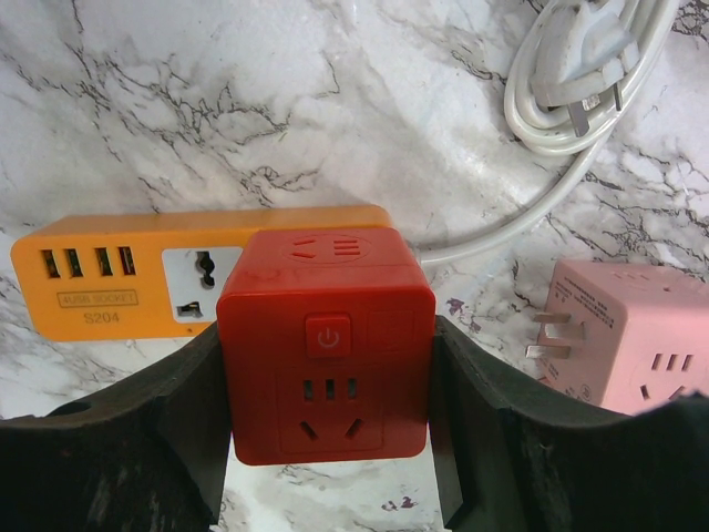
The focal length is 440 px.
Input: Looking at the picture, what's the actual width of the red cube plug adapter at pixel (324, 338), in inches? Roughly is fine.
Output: 2
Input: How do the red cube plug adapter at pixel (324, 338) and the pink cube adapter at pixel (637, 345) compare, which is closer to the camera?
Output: red cube plug adapter
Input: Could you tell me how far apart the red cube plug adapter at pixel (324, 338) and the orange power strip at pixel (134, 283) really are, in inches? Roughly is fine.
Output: 4
